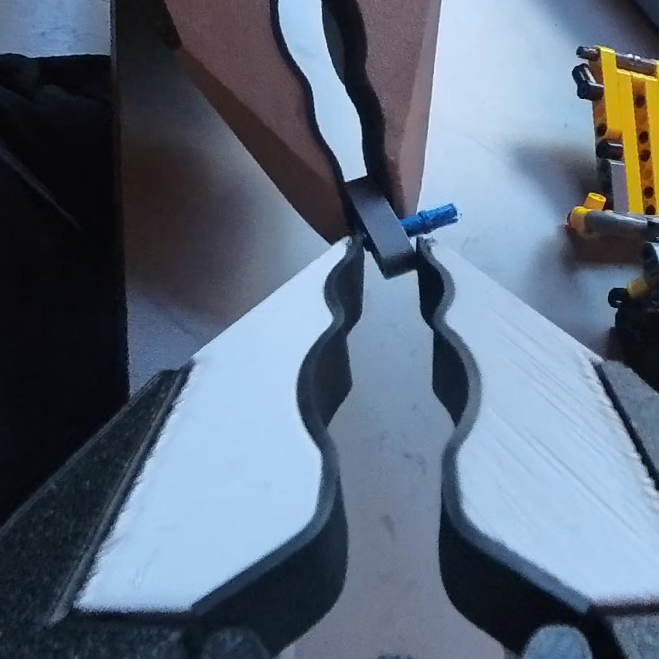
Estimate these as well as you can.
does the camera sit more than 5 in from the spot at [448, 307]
No
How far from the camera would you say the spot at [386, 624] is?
6.2 in.
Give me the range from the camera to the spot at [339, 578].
Maybe 3.1 in.
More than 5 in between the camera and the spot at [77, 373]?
Yes
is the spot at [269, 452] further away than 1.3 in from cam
Yes
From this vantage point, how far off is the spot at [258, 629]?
Its depth is about 2.8 in.
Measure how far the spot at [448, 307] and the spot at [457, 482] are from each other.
Straight line: 1.6 in.
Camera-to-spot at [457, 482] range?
Looks like 3.0 in.
